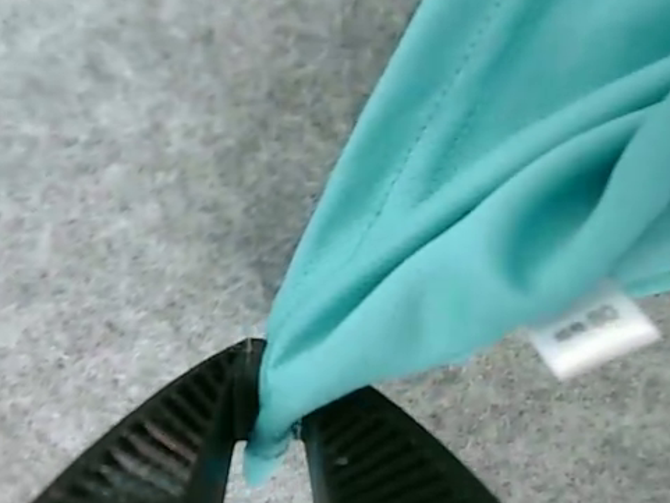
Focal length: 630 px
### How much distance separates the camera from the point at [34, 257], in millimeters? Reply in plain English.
That's 127 mm.

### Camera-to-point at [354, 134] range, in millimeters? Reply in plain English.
113 mm or so.

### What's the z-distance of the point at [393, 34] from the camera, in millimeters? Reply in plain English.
Estimated at 111 mm.

